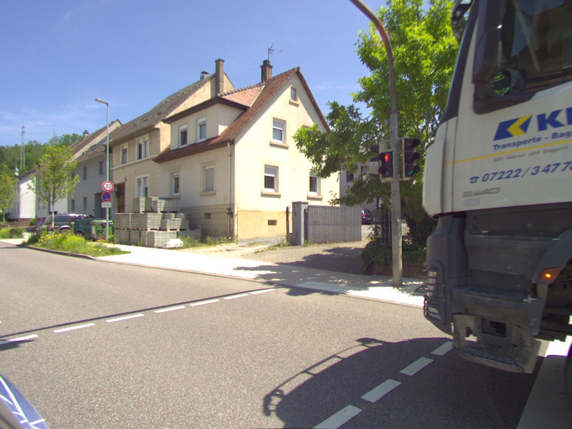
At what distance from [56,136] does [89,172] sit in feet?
48.1

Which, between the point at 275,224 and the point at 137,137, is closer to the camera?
the point at 275,224

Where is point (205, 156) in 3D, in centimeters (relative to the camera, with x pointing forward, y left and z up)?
(1994, 449, 318)

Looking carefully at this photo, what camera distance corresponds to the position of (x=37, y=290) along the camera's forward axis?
7715 millimetres

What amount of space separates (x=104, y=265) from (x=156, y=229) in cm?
664

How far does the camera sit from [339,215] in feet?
53.3

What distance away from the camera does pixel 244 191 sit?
1838cm

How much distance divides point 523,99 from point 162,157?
22.7 m

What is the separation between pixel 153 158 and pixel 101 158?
378 inches

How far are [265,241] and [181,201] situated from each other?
6518 mm

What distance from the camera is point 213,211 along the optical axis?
63.3 feet

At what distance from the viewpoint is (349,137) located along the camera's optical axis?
8863 mm

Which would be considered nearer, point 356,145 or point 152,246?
point 356,145

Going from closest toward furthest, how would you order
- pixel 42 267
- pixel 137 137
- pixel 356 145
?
pixel 356 145 < pixel 42 267 < pixel 137 137

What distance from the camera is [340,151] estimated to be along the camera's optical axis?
9111 millimetres

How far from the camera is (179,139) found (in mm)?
22046

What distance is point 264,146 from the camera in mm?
19341

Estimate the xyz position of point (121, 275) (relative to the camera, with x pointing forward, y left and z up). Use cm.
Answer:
(999, 458, -164)

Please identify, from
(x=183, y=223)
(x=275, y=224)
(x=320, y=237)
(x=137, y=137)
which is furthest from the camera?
(x=137, y=137)

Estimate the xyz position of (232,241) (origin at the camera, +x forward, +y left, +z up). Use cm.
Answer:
(1789, 263, -129)

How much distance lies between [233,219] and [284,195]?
3670 mm

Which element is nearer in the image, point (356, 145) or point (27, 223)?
point (356, 145)

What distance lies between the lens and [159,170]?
23645 mm
